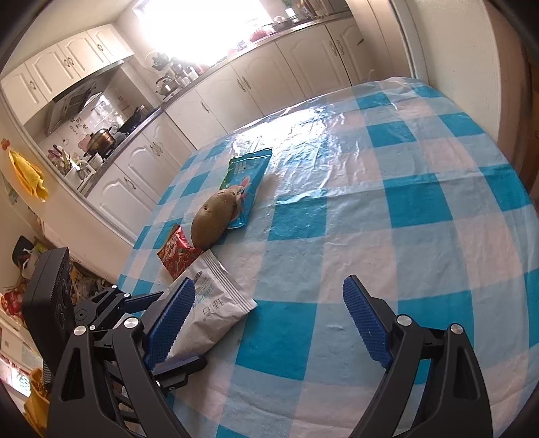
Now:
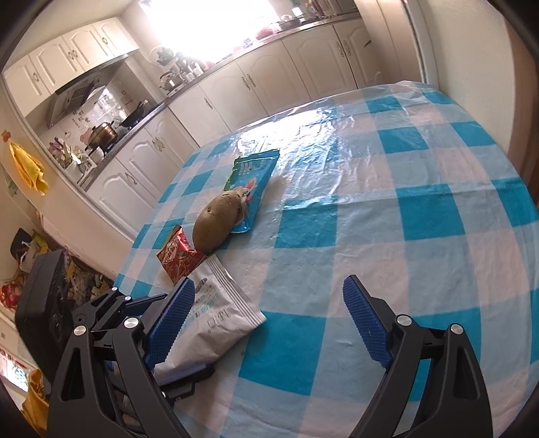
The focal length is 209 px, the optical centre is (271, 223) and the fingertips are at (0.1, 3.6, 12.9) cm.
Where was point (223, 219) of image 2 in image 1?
[219, 215]
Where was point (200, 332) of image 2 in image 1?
[196, 321]
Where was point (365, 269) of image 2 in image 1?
[354, 257]
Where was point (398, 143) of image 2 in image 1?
[386, 136]
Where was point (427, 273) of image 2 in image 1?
[414, 258]
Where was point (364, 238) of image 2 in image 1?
[352, 227]
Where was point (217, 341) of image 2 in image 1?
[212, 329]
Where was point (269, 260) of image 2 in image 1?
[263, 253]
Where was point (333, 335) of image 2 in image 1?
[324, 320]
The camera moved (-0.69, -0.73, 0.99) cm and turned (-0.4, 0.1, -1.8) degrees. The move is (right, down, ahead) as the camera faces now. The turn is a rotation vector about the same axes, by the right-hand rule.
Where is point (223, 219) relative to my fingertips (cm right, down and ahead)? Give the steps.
Same point in image 1: (219, 215)
Lens distortion: small
Corrected for the turn = (219, 215) rotated by (0.4, -0.1, 1.8) degrees = (219, 212)
Parallax in y = 212 - 219 = -7 px, too small to triangulate
Depth by eye ≈ 21.6 cm
Right of the camera = (x - centre x) * depth / focal length = (223 - 271) * 21.6 / 209 = -5.0 cm
Down from the camera = (y - centre y) * depth / focal length = (219 - 223) * 21.6 / 209 = -0.4 cm
Offset = (right, down, depth) - fingertips = (-5.0, -0.4, 21.6) - (0.1, 3.6, 12.9) = (-5.1, -4.0, 8.7) cm
Between the fingers? no
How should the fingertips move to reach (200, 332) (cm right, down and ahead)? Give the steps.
Same point in image 1: (196, 321)
Lens distortion: too large to triangulate
Depth by eye ≈ 14.5 cm
Right of the camera ≈ -5.7 cm
Down from the camera ≈ 8.9 cm
Offset = (right, down, depth) - fingertips = (-5.7, 8.9, 14.5) - (0.1, 3.6, 12.9) = (-5.8, 5.3, 1.6) cm
Between the fingers? no
